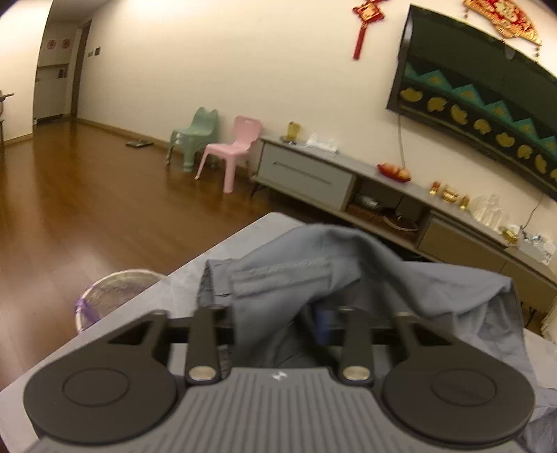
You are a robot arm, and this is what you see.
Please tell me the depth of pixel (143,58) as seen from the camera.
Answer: 87.0 inches.
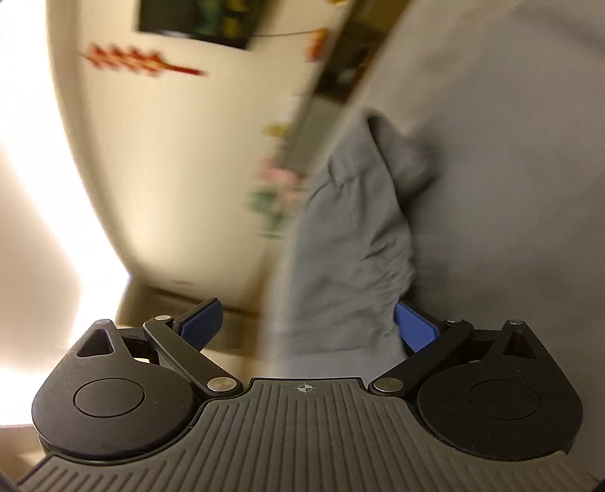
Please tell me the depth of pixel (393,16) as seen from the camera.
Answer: 36.8 inches.
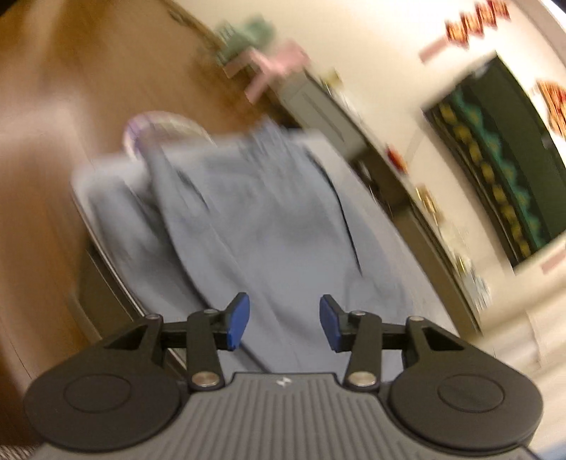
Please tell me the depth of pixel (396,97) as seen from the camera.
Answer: 62.7 inches.
